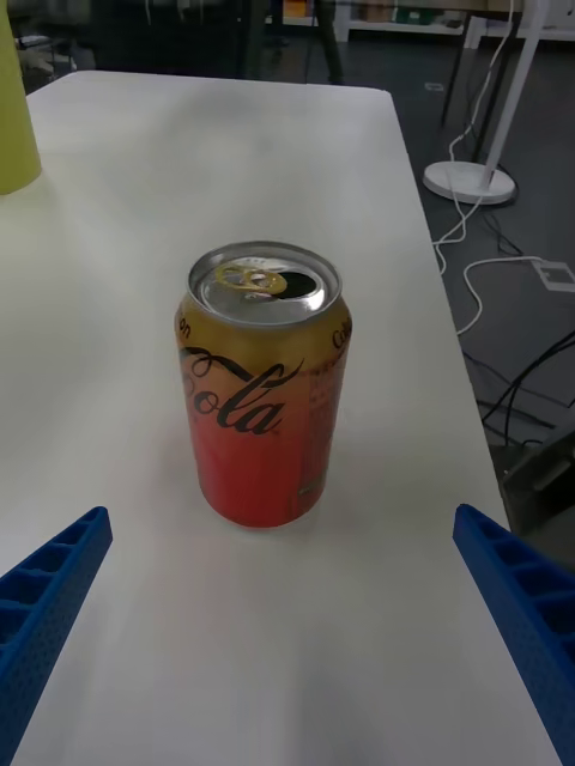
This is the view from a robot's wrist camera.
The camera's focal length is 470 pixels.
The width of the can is 6.1 centimeters.
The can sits 15.4 centimeters from the camera.
